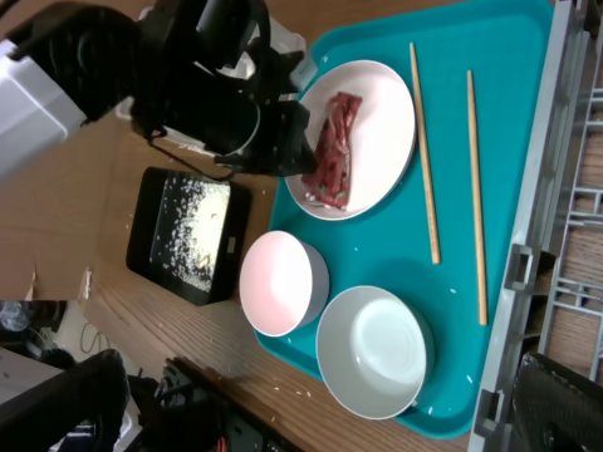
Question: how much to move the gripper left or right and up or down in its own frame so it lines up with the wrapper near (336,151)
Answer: 0.016 metres to the right, 0.049 metres down

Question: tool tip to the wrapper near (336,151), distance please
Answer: approx. 0.400 metres

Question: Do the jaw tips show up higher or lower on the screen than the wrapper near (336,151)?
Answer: lower

